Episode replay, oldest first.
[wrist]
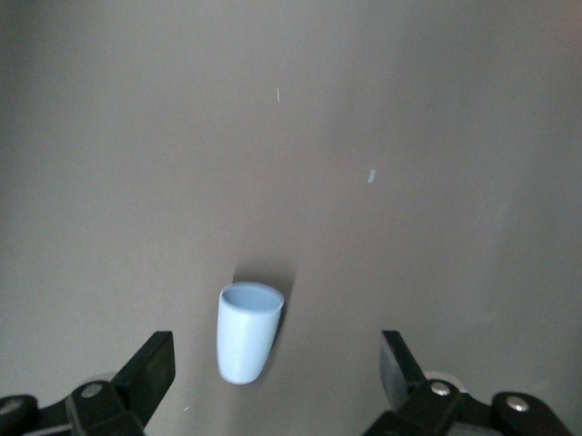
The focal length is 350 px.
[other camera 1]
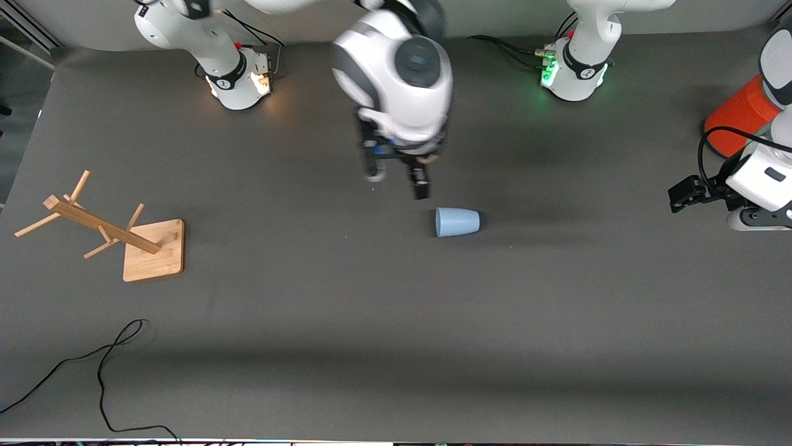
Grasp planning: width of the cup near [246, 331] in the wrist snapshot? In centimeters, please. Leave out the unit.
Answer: 7.7
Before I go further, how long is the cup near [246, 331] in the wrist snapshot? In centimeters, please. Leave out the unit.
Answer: 13.6
